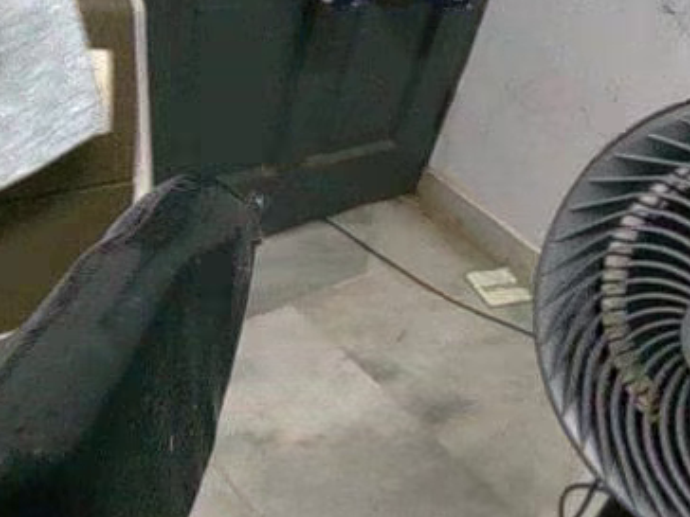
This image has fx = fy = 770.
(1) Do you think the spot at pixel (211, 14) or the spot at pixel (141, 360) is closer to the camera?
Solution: The spot at pixel (141, 360) is in front.
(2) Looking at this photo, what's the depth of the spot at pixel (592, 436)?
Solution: 18.1 inches or so.
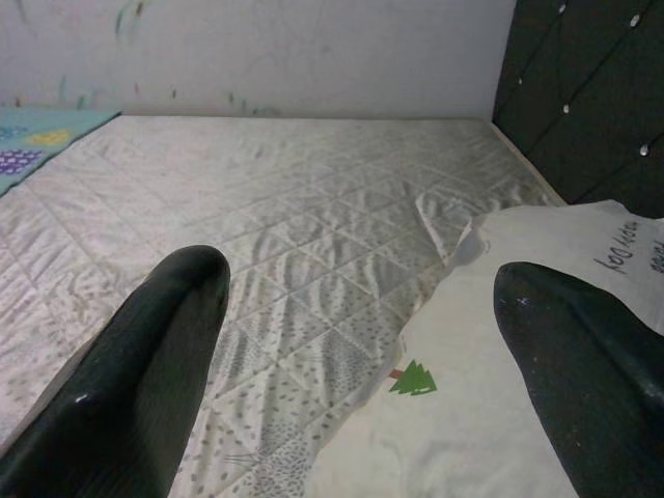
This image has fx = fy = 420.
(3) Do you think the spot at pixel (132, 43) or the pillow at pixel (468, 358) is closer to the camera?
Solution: The pillow at pixel (468, 358) is in front.
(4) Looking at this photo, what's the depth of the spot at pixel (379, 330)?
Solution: 23.5 inches or so.
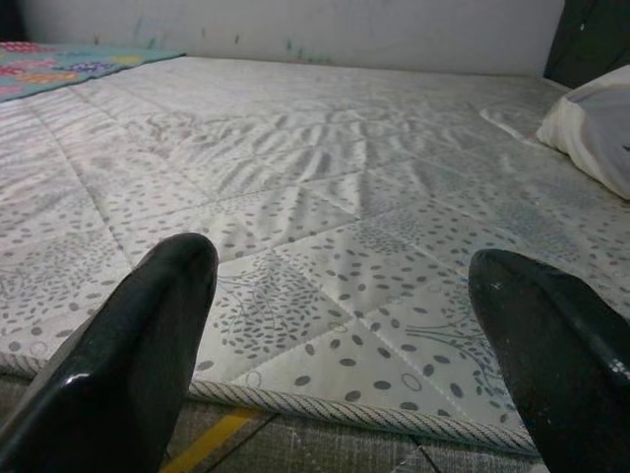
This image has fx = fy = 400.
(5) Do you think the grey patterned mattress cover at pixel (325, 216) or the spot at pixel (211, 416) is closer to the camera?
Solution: The spot at pixel (211, 416) is in front.
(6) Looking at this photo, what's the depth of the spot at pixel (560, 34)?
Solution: 45.9 inches or so.
